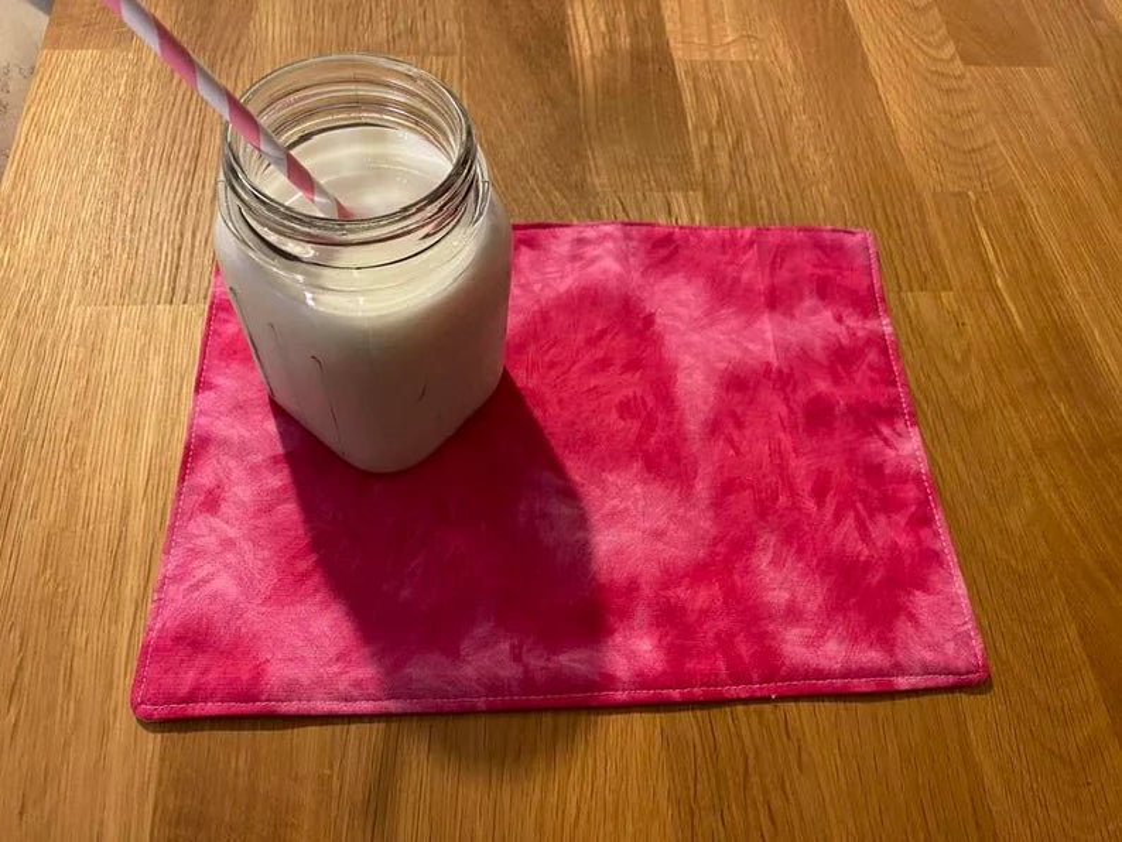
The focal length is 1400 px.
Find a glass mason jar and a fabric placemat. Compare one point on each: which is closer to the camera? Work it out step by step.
Glass mason jar: pixel (376, 270), depth ≈ 39.4 cm
Fabric placemat: pixel (585, 506), depth ≈ 45.6 cm
Depths: 39.4 < 45.6
Closer to the camera: glass mason jar
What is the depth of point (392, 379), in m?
0.41
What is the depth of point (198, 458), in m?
0.45
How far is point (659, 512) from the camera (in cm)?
45.8
